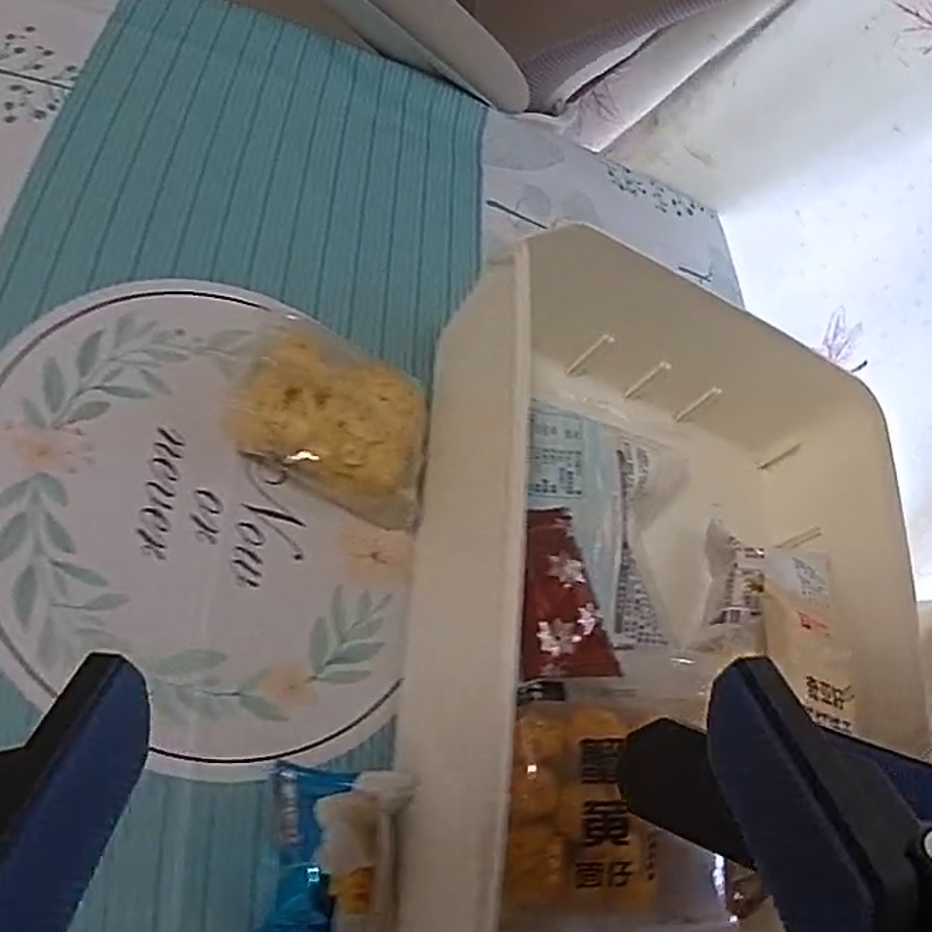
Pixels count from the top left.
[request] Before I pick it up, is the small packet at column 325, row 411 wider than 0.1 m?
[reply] Nope.
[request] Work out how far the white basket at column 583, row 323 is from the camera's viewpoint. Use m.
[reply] 0.418
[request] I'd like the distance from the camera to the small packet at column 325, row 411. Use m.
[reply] 0.336
